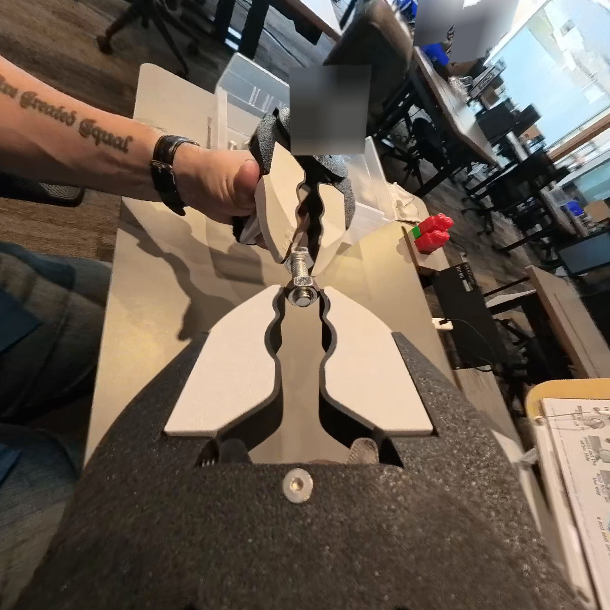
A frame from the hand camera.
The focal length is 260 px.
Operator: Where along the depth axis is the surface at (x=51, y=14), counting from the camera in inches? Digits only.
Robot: 52.1
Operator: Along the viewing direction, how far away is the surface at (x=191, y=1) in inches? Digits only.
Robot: 77.5
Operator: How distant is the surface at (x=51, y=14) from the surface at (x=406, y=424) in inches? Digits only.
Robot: 94.1
